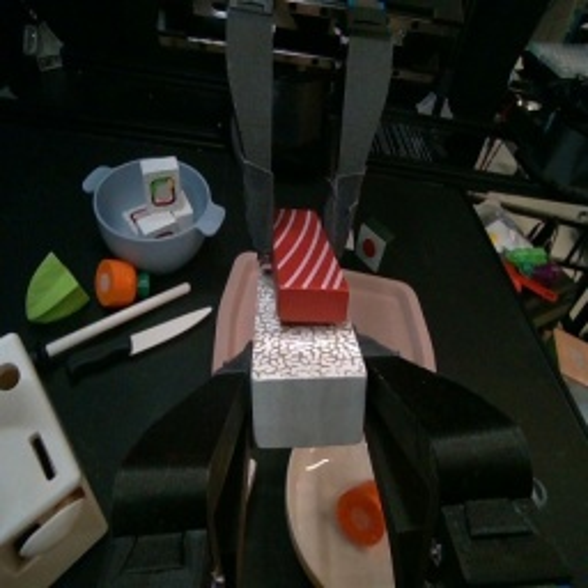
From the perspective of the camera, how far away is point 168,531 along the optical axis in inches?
2.71

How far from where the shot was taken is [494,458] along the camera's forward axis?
72 millimetres

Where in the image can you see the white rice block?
[306,382]

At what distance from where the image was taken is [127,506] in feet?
0.225

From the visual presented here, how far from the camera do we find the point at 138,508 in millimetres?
69

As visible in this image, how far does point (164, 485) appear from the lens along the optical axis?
0.229 ft

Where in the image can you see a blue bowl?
(157, 251)
